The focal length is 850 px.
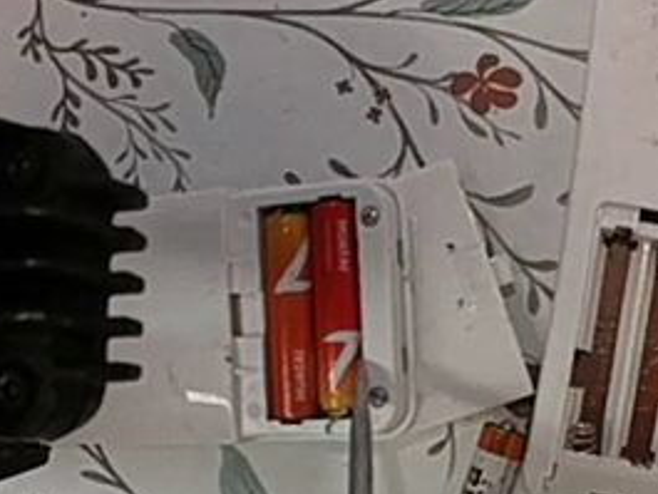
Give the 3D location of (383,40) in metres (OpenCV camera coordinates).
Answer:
(0.013, -0.050, 0.202)

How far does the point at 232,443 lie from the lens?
17.8 cm

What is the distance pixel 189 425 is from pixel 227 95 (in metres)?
0.082

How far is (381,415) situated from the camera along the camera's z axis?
0.578 feet

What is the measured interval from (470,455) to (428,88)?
3.36 inches

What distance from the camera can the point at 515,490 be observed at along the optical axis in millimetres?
178

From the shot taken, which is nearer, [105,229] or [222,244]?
[105,229]

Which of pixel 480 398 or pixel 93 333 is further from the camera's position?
pixel 480 398

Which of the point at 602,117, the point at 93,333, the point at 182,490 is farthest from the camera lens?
the point at 182,490

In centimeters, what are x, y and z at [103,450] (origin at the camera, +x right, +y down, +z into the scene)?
(-5.7, 5.0, 20.4)

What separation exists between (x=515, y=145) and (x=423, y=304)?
0.143ft

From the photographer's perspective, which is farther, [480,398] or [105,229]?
[480,398]

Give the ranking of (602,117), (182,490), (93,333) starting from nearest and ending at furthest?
(93,333), (602,117), (182,490)

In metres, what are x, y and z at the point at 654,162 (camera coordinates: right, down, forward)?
(0.065, -0.018, 0.162)

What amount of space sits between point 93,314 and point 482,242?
11.8 centimetres

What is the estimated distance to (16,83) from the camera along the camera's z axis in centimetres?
22.7

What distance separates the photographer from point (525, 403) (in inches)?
7.08

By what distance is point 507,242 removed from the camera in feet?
0.615

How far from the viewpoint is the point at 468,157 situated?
7.58 inches

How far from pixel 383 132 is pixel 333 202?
0.107 feet

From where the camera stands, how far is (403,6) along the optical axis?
20.2cm

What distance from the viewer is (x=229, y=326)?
178mm

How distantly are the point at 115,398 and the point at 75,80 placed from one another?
0.294ft
